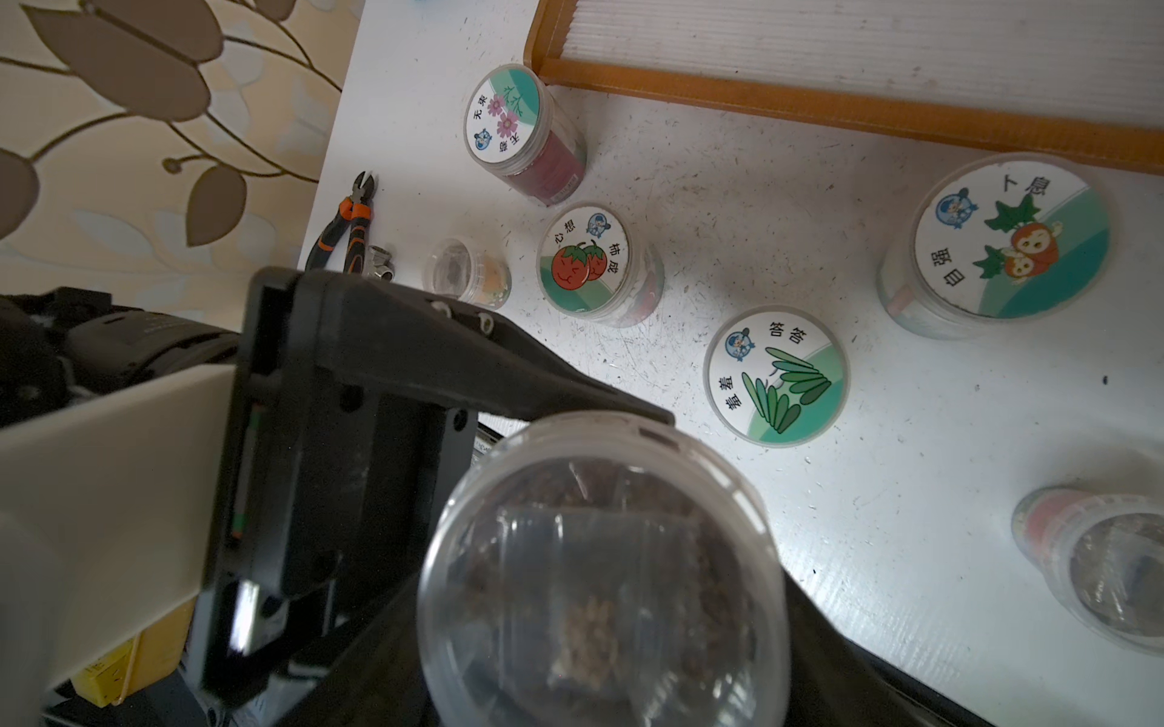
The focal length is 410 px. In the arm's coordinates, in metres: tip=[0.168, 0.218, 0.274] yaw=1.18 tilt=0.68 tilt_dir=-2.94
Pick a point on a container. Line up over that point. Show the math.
Container: pixel (523, 140)
Going straight down, the gripper lands at: (725, 448)
Gap right in the picture ≈ -0.145 m
Gap up in the picture ≈ 0.234 m
Picture right, in the arm's axes = (cos(yaw), sin(yaw)) = (cos(1.18), sin(1.18)) = (0.381, 0.925)
Picture up, in the arm's axes = (-sin(yaw), cos(yaw)) = (-0.925, 0.381)
Move = gap right × picture right + gap up × picture up = -0.145 × (0.381, 0.925) + 0.234 × (-0.925, 0.381) = (-0.272, -0.045) m
Goal = tip + move = (0.168, 0.218) + (-0.272, -0.045) = (-0.104, 0.173) m
Length of the move = √((-0.272)² + (-0.045)²) = 0.276 m
Lined up already (within 0.02 m)? 0.276 ≥ 0.02, so no
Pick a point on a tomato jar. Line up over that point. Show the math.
Tomato jar: pixel (600, 271)
Going straight down, the gripper lands at: (725, 448)
Gap right in the picture ≈ -0.077 m
Gap up in the picture ≈ 0.125 m
Picture right, in the arm's axes = (cos(yaw), sin(yaw)) = (cos(1.18), sin(1.18)) = (0.381, 0.925)
Picture up, in the arm's axes = (-sin(yaw), cos(yaw)) = (-0.925, 0.381)
Move = gap right × picture right + gap up × picture up = -0.077 × (0.381, 0.925) + 0.125 × (-0.925, 0.381) = (-0.145, -0.024) m
Goal = tip + move = (0.168, 0.218) + (-0.145, -0.024) = (0.023, 0.194) m
Length of the move = √((-0.145)² + (-0.024)²) = 0.147 m
Lined up already (within 0.02 m)? 0.147 ≥ 0.02, so no
